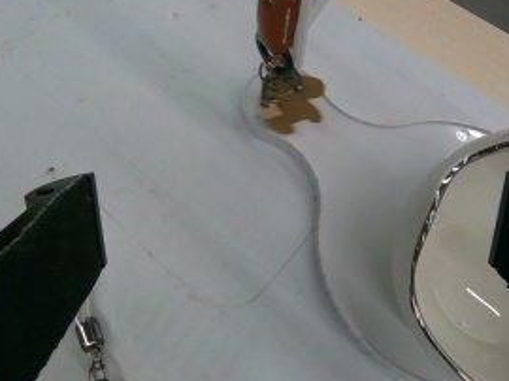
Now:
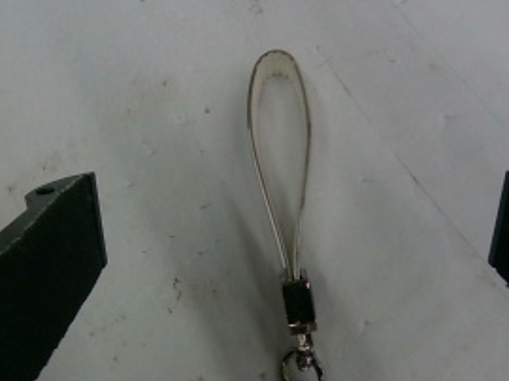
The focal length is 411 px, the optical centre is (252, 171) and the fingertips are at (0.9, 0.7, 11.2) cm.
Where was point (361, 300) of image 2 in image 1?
[128, 324]
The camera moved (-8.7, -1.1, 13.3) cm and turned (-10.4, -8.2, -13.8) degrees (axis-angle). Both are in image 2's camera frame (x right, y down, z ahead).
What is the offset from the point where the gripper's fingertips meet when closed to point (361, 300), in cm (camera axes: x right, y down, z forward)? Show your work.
Same point in image 1: (128, 324)
Lens distortion: small
Without the rotation = (128, 324) rotated by (10.4, 8.2, 13.8) degrees = (172, 216)
Parallax in x = 172 - 361 = -189 px
Pixels from centre = 172 - 252 = -80 px
Depth = (focal length * move right - pixels from centre * move ahead) / parallax = (411 * (-8.7) - (-80) * 13.3) / (-189) = (-3575.7 - (-1064)) / (-189) = -2511.7 / (-189) = 13.3 cm
Right of the camera = (x - centre x) * depth / focal length = (361 - 252) * 13.3 / 411 = 3.5 cm
Down from the camera = (y - centre y) * depth / focal length = (300 - 171) * 13.3 / 411 = 4.2 cm
Offset = (right, down, depth) - fingertips = (3.5, 4.2, 13.3) - (0.9, 0.7, 11.2) = (2.6, 3.5, 2.1) cm
If I closed now, would that point be between the fingertips? no
